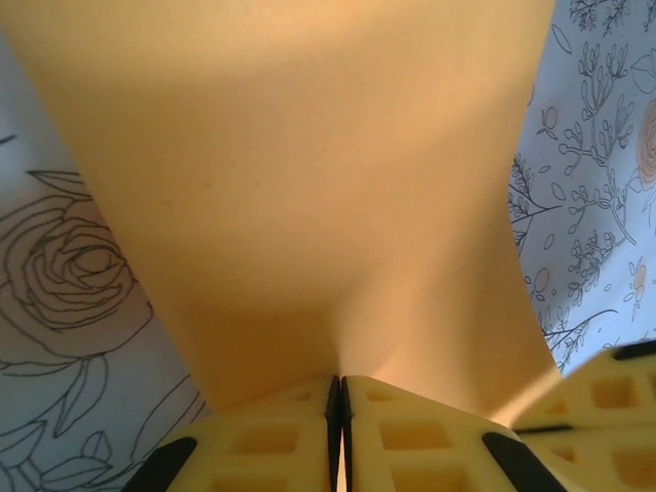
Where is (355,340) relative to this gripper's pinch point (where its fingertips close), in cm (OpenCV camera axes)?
(0.4, -1.2, 0.2)

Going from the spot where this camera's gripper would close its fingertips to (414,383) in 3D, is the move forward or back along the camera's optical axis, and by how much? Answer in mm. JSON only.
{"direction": "forward", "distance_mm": 19}

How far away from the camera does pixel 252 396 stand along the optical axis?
0.270ft

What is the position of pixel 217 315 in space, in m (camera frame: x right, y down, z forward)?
(-0.021, 0.013, 0.075)

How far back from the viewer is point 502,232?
0.121m

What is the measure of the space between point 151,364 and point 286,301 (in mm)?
27

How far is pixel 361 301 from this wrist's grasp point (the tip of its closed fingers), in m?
0.022

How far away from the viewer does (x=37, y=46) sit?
52 millimetres

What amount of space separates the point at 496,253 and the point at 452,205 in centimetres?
2.8

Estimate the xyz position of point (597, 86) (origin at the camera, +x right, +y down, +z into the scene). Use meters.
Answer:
(0.093, -0.056, 0.138)

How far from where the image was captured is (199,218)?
2.69 inches

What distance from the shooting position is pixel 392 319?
0.102 meters

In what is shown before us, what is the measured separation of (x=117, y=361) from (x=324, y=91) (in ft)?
0.198

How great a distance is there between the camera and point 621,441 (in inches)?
3.64

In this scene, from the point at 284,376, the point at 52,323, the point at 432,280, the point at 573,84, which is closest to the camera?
the point at 52,323

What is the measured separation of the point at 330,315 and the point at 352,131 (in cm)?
4.0

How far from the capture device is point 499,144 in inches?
4.42

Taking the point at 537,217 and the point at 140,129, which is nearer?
the point at 140,129

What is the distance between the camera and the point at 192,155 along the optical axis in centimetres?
6.5

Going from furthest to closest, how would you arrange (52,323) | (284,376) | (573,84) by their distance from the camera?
1. (573,84)
2. (284,376)
3. (52,323)

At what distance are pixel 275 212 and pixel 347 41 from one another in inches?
1.40

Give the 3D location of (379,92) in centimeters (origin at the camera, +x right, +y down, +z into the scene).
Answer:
(1.0, -3.2, 8.3)

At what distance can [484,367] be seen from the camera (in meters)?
0.129

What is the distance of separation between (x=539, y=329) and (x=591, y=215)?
5.0 centimetres

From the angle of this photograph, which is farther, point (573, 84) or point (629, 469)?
point (573, 84)

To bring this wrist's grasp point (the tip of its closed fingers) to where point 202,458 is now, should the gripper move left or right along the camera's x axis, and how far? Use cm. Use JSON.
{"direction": "left", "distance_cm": 2.1}
